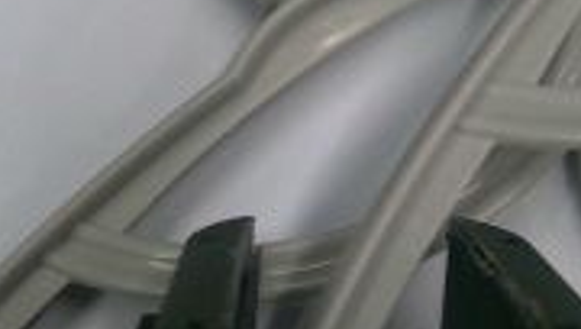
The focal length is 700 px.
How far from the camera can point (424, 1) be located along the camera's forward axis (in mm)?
143

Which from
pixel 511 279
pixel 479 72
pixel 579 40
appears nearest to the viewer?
pixel 511 279

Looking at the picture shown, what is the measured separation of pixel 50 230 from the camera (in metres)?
0.119

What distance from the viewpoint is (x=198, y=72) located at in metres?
0.141

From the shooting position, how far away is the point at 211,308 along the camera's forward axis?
0.077 metres

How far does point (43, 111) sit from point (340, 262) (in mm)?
79

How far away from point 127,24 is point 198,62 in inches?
0.69

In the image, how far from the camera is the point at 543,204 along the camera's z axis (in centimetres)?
12.7

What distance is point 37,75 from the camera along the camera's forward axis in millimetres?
143

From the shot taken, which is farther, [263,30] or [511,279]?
[263,30]

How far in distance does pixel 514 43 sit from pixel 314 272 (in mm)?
49

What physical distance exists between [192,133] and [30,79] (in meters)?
0.039

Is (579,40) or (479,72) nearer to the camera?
(479,72)

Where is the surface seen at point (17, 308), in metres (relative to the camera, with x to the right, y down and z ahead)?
(-0.047, 0.025, 0.119)

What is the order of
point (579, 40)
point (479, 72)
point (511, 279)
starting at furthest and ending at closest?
point (579, 40), point (479, 72), point (511, 279)

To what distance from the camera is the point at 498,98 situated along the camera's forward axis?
0.104 m

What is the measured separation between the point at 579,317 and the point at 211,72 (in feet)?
0.293

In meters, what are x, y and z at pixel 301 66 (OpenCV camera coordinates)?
(0.002, -0.018, 0.134)

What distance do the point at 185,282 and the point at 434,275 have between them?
0.168ft

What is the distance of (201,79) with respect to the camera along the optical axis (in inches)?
5.53

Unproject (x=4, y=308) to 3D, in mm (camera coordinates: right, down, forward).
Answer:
(-49, 25, 119)

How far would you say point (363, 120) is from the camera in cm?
13.5
